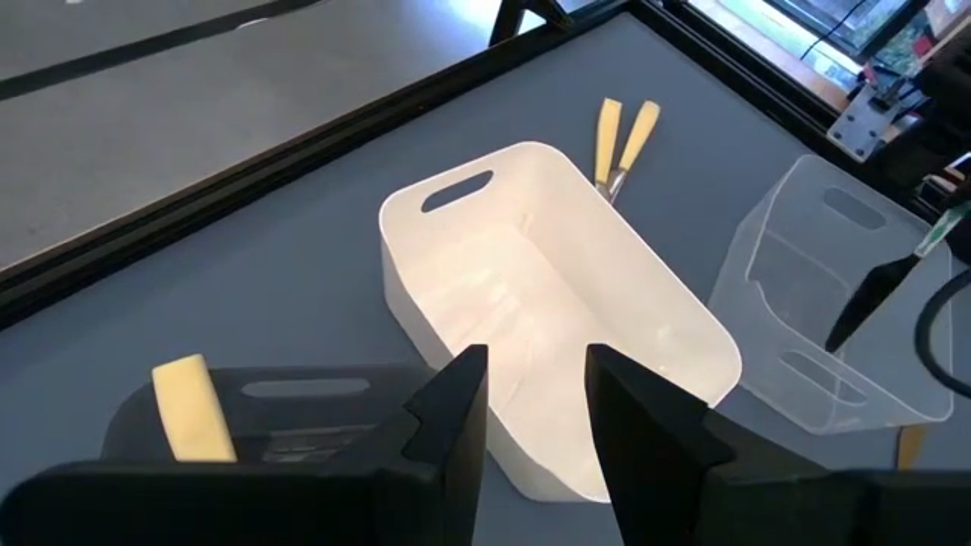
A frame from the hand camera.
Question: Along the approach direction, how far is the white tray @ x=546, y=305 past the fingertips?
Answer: Approximately 9.1 inches.

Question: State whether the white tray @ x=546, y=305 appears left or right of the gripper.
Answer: For the white tray @ x=546, y=305, it's right.

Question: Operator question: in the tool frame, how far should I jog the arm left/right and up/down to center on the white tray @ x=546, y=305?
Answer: It's 1.2 inches to the right and 3.3 inches down.

